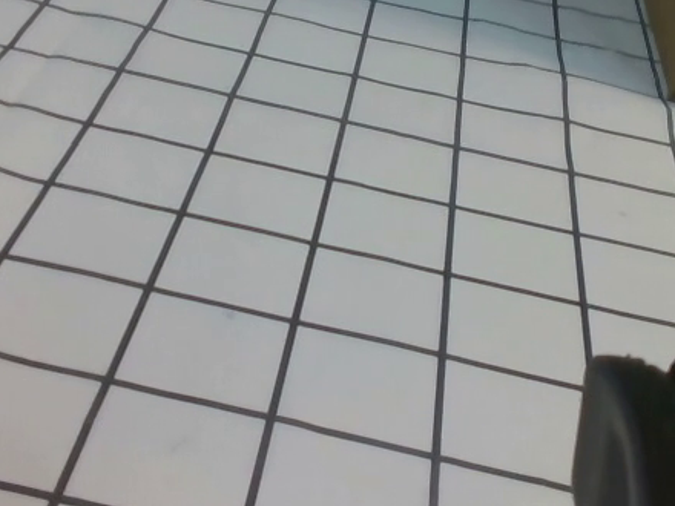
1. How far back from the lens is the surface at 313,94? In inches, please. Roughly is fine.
Around 16 in.
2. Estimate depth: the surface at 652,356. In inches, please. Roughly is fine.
Around 13 in.
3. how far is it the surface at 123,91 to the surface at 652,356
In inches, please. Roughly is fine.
Around 9 in.
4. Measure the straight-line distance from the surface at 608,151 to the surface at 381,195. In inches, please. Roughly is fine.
Around 5 in.
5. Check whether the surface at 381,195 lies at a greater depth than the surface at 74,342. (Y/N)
Y.
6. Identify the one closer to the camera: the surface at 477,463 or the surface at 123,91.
The surface at 477,463.
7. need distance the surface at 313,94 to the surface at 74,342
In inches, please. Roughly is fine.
Around 7 in.
